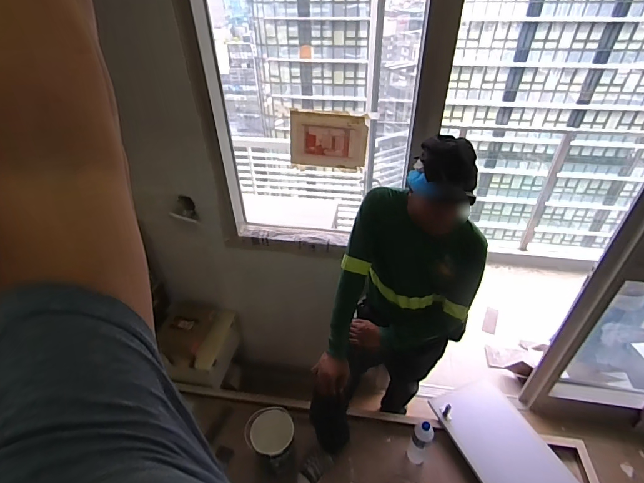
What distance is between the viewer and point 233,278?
1886 millimetres

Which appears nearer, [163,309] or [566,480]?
[566,480]

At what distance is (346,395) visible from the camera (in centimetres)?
128.1

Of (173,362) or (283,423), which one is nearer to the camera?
(283,423)

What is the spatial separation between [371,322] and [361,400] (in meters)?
0.835

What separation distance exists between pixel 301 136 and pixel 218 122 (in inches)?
12.29

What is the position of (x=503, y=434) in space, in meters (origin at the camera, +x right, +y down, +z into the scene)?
(0.788, 0.838, 1.569)

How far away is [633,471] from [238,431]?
203.7 centimetres

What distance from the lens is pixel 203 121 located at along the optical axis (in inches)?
52.06

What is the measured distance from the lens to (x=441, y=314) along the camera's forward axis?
4.456 ft

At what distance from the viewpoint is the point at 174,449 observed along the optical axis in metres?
0.212

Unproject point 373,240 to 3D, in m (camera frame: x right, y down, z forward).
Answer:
(0.185, -0.003, 1.289)

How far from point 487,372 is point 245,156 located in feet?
7.142

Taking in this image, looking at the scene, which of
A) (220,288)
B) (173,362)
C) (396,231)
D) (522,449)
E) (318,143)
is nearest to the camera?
(396,231)

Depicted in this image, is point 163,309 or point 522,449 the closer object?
point 522,449

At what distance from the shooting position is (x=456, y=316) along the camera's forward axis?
1.281 meters

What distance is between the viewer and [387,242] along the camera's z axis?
1282mm

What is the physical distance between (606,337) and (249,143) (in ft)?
7.726

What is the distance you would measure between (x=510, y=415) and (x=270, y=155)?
2033 mm

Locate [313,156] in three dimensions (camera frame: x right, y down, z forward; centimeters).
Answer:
(-3.2, -33.4, 142.7)

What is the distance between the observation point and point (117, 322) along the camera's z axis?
209 mm

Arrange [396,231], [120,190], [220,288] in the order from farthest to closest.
[220,288] > [396,231] > [120,190]

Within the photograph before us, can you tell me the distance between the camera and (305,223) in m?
2.108
